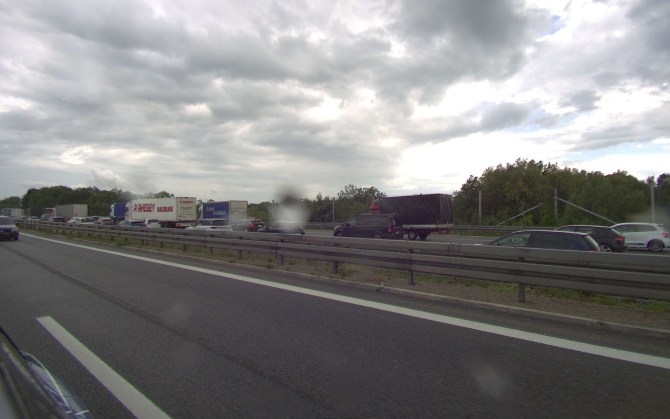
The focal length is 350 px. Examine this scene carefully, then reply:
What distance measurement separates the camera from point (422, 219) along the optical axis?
971 inches

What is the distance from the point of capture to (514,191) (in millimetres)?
52687

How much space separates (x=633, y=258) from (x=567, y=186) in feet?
182

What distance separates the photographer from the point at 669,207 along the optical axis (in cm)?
5017

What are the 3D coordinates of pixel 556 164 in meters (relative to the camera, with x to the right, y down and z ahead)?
(35.07, -6.52, 53.80)

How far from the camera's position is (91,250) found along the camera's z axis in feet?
47.7

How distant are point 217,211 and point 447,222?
29.8 meters

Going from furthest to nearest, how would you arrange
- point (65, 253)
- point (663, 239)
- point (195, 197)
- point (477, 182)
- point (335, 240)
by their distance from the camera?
1. point (477, 182)
2. point (195, 197)
3. point (663, 239)
4. point (65, 253)
5. point (335, 240)

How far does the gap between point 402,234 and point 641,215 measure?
1099 inches

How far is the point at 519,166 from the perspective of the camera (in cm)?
5809

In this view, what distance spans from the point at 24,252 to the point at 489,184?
2400 inches

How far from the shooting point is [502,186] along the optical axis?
190 ft

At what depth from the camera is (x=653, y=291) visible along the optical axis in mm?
4309

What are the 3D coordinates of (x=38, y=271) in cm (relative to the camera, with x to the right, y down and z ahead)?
(-762, 161, 911)

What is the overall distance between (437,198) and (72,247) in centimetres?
2097

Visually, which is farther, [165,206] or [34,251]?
[165,206]

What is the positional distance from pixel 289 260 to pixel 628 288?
11.5m

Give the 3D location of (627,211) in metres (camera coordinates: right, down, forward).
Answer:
(30.02, 0.32, 35.12)

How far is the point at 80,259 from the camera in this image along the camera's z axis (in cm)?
1158

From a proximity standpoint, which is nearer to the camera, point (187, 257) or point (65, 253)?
point (187, 257)

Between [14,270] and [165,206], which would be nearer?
[14,270]

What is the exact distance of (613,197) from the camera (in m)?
34.3

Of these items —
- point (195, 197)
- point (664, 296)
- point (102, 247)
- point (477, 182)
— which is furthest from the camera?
point (477, 182)
